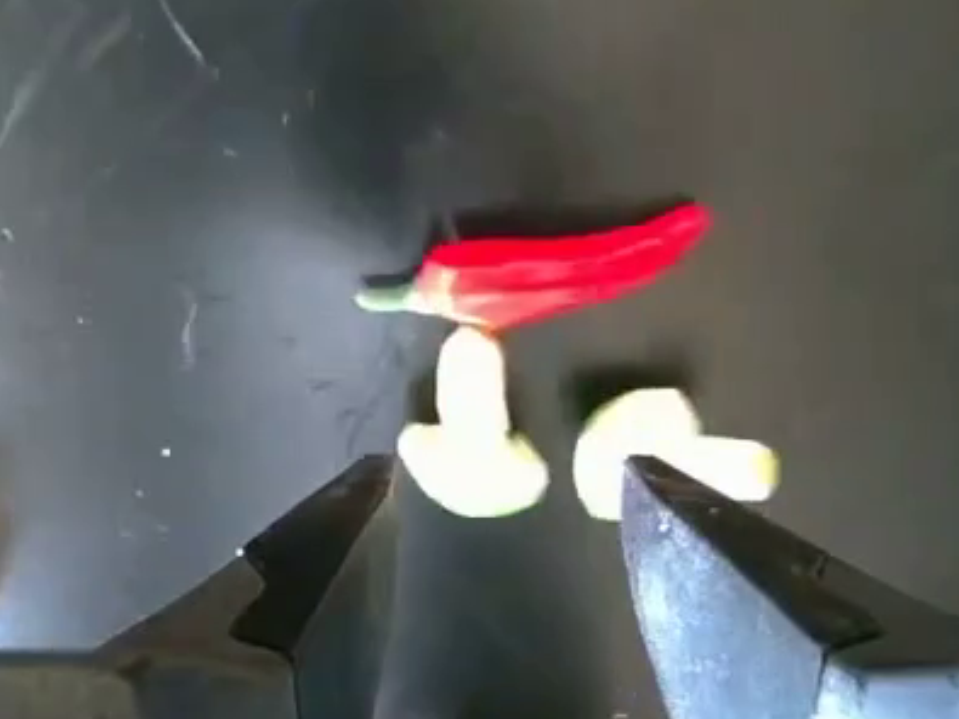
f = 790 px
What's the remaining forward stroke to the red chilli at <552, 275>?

3.3 centimeters

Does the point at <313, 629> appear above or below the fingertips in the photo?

below

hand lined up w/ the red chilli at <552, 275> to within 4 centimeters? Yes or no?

yes

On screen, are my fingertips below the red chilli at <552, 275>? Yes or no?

yes

